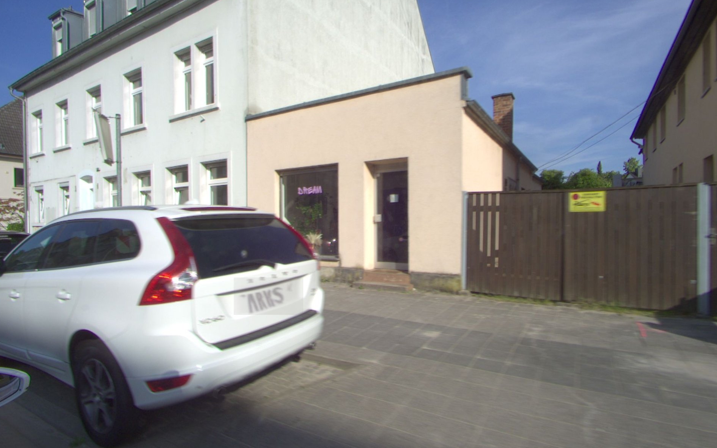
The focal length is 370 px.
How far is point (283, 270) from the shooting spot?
2951 mm

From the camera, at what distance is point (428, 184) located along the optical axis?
6.95 m

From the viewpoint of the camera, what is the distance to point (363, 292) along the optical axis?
7.10m

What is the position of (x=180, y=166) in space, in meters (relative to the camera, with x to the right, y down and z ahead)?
(-5.36, -1.66, 11.24)

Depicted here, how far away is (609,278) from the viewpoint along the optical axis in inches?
216

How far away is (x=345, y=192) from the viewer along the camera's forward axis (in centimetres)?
794

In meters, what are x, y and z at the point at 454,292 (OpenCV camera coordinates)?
(1.72, 1.19, 6.63)

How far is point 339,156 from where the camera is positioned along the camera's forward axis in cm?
802

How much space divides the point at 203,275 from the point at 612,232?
564 centimetres

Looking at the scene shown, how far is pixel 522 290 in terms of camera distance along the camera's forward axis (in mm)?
6553

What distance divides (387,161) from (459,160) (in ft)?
4.89

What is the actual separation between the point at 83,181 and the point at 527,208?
1618cm

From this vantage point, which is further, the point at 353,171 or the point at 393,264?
the point at 393,264

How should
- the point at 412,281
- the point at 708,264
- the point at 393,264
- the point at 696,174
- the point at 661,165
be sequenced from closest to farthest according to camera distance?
the point at 708,264
the point at 412,281
the point at 393,264
the point at 696,174
the point at 661,165

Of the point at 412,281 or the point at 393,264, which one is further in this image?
the point at 393,264

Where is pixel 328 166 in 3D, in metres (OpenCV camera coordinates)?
(-0.68, -1.24, 8.34)

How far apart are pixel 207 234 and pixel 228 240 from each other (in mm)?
166

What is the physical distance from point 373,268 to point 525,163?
25.1 feet

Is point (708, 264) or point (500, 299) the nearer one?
point (708, 264)

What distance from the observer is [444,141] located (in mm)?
6758

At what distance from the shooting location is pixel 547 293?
19.5ft

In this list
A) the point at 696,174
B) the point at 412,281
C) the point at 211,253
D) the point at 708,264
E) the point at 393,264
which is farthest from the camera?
the point at 696,174

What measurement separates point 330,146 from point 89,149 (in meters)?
11.5
